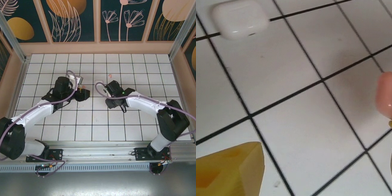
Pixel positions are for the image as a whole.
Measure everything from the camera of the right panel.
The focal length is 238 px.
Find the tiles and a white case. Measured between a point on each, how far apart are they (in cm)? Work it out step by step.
Tiles: at (313, 126), depth ≈ 26.6 cm
White case: at (238, 18), depth ≈ 26.4 cm
Offset across the image ≈ 14.7 cm
Depth offset = 26.6 - 26.4 = 0.2 cm
Total distance = √(offset across the image² + depth offset²) = √(14.7² + 0.2²) = 14.7 cm
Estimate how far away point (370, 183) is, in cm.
26.7
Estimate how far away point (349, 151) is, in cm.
27.2
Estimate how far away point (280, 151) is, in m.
0.24
